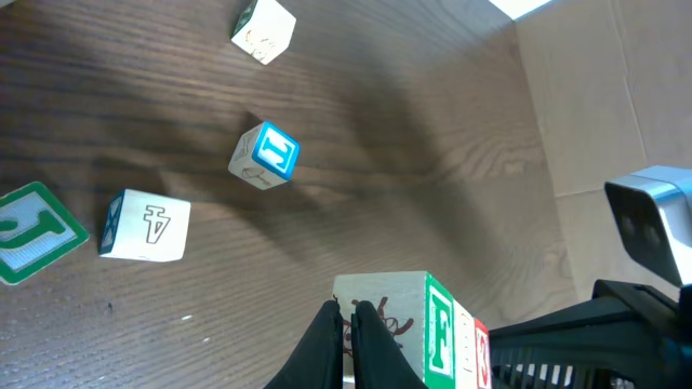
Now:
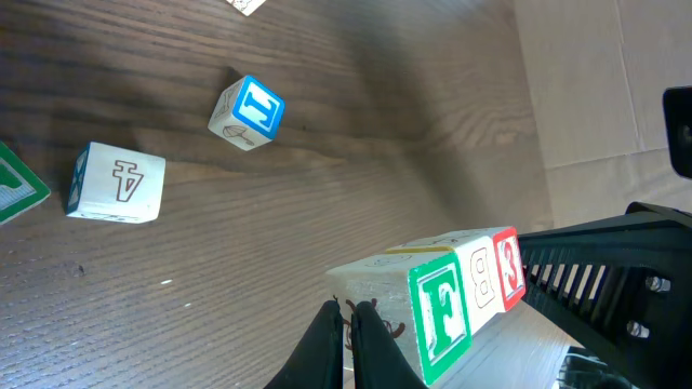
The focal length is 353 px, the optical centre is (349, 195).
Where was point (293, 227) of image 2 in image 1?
[306, 262]
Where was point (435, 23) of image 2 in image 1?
[440, 60]
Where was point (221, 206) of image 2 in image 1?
[238, 244]
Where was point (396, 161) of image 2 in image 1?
[405, 195]
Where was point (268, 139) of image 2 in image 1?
[284, 180]
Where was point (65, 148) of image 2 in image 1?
[101, 193]
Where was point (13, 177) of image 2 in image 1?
[58, 224]
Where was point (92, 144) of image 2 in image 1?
[126, 191]
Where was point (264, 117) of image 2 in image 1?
[280, 159]
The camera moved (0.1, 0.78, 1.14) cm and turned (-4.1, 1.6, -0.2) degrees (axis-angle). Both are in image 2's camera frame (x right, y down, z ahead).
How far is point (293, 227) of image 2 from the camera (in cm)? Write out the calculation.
In image 1: (306, 262)
Lens distortion: small
With the camera's turn undone = (306, 262) rotated by (4.1, -1.6, 0.2) degrees = (296, 236)
Parallax in y = 236 - 227 = 9 px, too small to triangulate
Estimated depth ~ 25.3 cm
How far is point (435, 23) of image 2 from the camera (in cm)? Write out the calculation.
In image 1: (440, 60)
Lens distortion: small
With the camera's turn undone = (440, 60) rotated by (4.1, -1.6, 0.2) degrees = (433, 32)
Parallax in y = 32 - 23 = 9 px, too small to triangulate
Estimated depth ~ 47.1 cm
